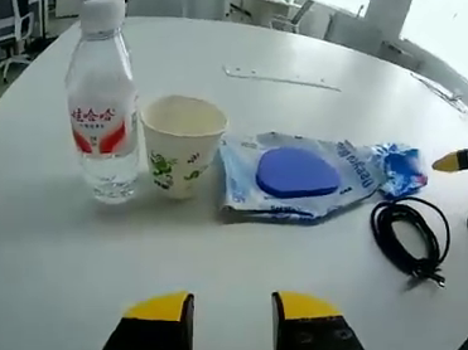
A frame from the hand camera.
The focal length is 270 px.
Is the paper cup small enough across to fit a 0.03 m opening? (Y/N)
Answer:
N
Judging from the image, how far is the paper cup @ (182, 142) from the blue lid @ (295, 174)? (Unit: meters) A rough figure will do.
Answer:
0.15 m
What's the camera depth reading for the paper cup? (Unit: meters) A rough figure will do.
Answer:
0.20 m
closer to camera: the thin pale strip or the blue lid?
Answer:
the blue lid
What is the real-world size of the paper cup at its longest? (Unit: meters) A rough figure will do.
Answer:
0.09 m
